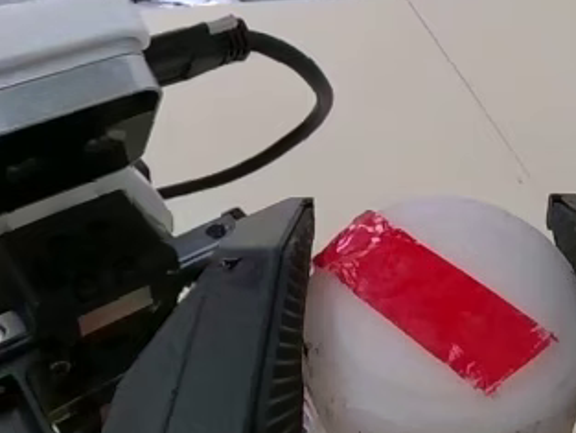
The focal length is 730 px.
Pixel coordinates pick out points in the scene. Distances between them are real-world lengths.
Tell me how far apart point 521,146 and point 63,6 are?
404 mm

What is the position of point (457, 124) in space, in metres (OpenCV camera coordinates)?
(0.125, -0.068, 0.526)

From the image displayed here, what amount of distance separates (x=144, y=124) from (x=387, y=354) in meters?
0.10

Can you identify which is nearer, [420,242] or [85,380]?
[420,242]

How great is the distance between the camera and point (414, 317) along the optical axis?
8.4 centimetres

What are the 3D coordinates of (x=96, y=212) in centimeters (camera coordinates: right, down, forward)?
(-4.7, -0.1, 18.4)

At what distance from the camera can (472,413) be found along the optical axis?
3.02 inches

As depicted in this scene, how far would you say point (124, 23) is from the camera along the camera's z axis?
154 millimetres

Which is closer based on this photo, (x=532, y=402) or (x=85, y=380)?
(x=532, y=402)

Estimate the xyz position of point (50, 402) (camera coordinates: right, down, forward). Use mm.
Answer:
(-52, 41, 170)

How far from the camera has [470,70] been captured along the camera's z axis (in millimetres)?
588

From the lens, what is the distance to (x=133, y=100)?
154 millimetres

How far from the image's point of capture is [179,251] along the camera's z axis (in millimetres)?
194

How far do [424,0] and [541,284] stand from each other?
0.68 metres

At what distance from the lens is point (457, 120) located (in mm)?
529

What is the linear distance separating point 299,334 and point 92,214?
112 millimetres

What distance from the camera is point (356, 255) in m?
0.09

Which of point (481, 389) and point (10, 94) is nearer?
point (481, 389)

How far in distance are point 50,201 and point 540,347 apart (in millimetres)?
130

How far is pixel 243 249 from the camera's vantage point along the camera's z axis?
0.273 feet

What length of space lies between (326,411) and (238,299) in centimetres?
2.1
